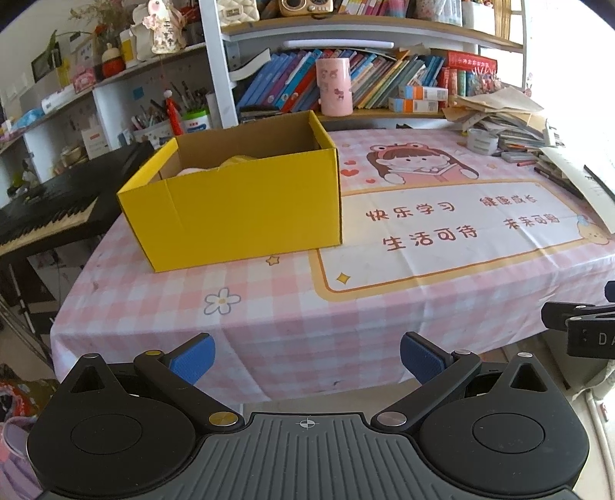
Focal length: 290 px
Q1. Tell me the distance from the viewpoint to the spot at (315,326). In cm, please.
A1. Looks like 26.3 centimetres.

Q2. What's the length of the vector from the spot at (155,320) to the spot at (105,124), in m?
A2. Just about 0.767 metres.

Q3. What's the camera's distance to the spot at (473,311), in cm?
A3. Close to 27.3 centimetres.

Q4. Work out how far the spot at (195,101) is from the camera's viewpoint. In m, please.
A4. 0.747 metres or so.

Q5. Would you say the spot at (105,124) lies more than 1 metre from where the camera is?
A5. No.

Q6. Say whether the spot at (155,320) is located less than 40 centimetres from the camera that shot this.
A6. Yes.

